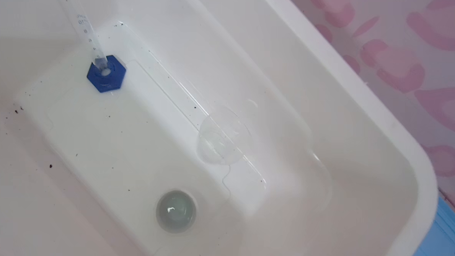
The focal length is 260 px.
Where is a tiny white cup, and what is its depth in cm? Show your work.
Pixel: (176, 211)
Endpoints: (156, 211), (196, 211)
Size in the image = 196 - 156 = 40 px
True size ≈ 4.5 cm
Depth = focal length * true size / size in the image = 260 * 4.5 / 40 = 29.2 cm
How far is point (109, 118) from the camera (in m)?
0.30
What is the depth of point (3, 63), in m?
0.24
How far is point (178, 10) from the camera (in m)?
0.22
